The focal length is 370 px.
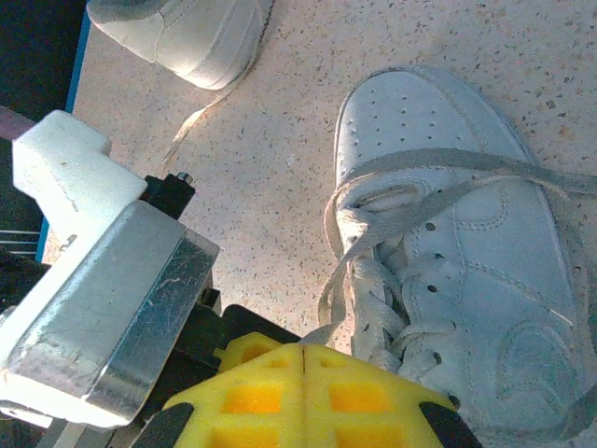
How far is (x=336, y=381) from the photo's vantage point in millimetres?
71

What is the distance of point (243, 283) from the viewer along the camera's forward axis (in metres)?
0.30

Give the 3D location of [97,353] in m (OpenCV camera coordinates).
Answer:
(-0.039, 0.024, 0.069)

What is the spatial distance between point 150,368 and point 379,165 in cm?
12.0

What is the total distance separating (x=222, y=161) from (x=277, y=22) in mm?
125

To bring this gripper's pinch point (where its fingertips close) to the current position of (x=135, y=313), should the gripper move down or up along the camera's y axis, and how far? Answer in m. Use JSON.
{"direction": "up", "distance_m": 0.017}

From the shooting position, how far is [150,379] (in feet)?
0.25

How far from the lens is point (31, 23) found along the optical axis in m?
0.54

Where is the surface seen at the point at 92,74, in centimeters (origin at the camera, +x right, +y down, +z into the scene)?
(-29.8, -22.1, 52.0)

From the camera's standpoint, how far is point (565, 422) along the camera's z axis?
11.4cm

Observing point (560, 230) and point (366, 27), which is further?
point (366, 27)

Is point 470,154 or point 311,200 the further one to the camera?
point 311,200

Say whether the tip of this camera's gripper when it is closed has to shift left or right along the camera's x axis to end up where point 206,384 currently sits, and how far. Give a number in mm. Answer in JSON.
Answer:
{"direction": "left", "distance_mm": 19}

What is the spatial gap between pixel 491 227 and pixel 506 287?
23 mm

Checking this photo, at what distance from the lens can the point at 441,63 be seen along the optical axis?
215mm

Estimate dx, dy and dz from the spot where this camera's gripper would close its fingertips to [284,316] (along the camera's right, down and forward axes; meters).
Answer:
(-0.013, 0.032, 0.180)

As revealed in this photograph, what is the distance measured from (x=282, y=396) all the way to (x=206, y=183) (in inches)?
11.67

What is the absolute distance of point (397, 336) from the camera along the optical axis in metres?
0.12

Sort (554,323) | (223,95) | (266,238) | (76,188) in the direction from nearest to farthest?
(76,188) → (554,323) → (266,238) → (223,95)

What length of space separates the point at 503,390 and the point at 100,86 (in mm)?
573

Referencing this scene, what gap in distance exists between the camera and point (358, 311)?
13.9cm

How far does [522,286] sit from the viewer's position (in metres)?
0.14

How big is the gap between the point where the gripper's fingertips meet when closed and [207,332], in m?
0.05

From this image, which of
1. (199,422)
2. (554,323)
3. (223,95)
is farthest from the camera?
(223,95)

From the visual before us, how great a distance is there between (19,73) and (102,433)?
2.104 feet

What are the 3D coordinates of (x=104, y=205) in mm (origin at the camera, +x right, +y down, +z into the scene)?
(-43, -5, 80)

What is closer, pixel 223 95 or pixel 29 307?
pixel 29 307
